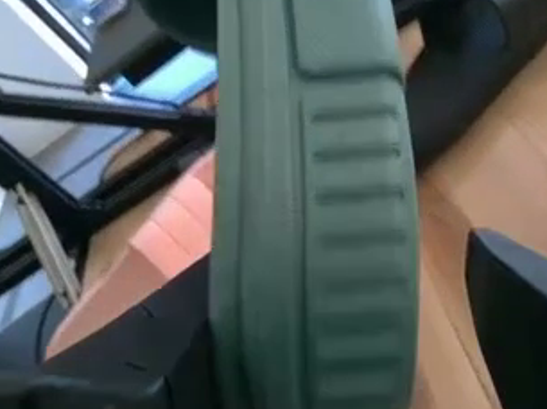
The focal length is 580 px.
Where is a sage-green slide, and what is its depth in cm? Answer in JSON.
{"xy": [314, 187], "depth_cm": 7.4}
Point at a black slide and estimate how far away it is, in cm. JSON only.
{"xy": [490, 18], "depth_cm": 46.9}
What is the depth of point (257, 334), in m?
0.072
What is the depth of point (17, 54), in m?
3.114
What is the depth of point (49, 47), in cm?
320.2
